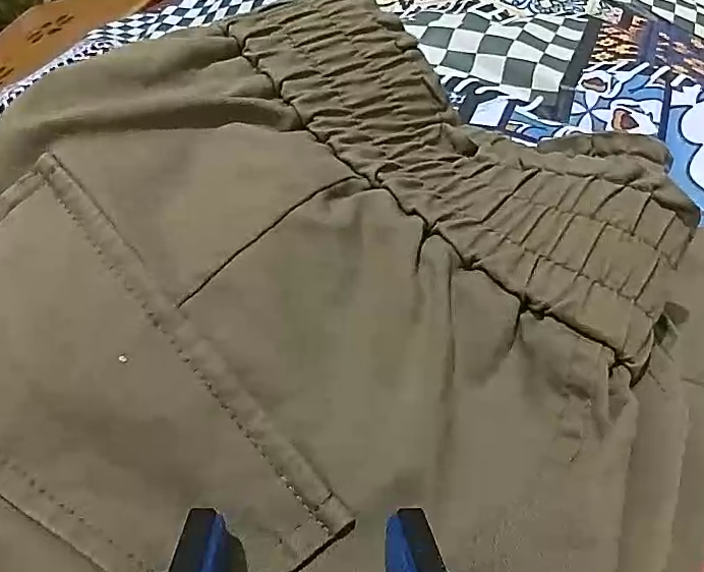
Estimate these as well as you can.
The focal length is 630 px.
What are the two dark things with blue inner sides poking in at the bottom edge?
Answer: Gripper fingers
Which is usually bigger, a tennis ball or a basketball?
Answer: A basketball
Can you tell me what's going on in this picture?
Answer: A pair of olive-brown pants with a gathered waist lies on a colorful patterned cloth, with two blue and black gripper tips at the bottom edge.
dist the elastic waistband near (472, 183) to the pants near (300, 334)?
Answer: 7.1 cm.
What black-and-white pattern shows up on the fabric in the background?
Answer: A checkered pattern
